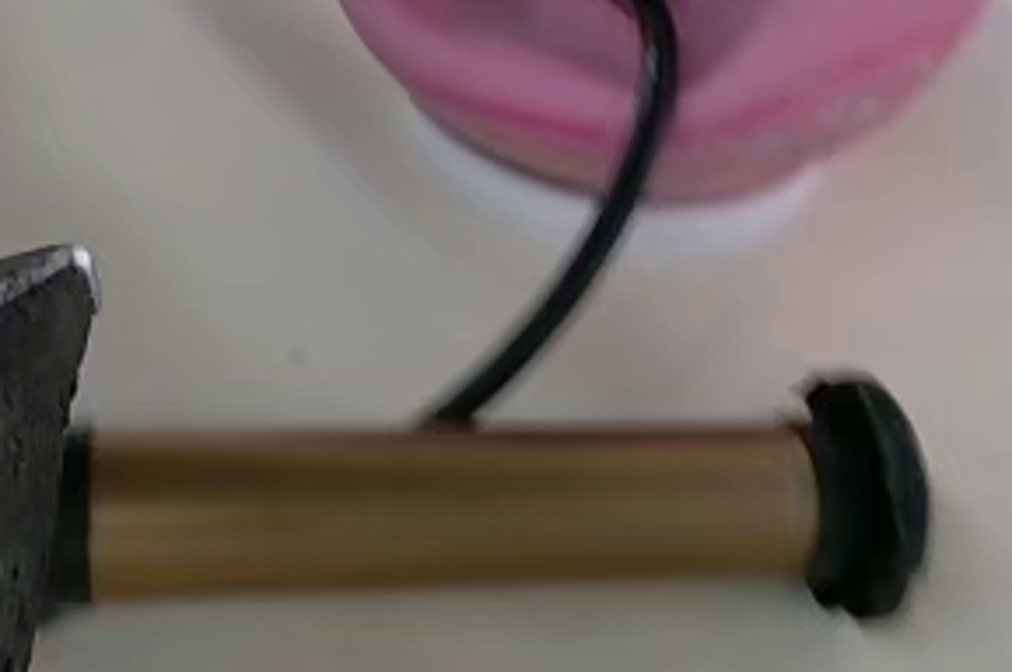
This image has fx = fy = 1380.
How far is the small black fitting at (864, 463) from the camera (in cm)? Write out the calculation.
Actual size ≈ 4.4 cm
Endpoints: (863, 379), (868, 617)
Size in the image = sqrt((868 - 863)^2 + (617 - 379)^2) = 238 px
Depth = focal length * actual size / size in the image = 1380 * 4.4 / 238 = 25.5 cm
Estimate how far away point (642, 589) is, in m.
0.266
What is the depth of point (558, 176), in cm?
32.2
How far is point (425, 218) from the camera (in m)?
0.352
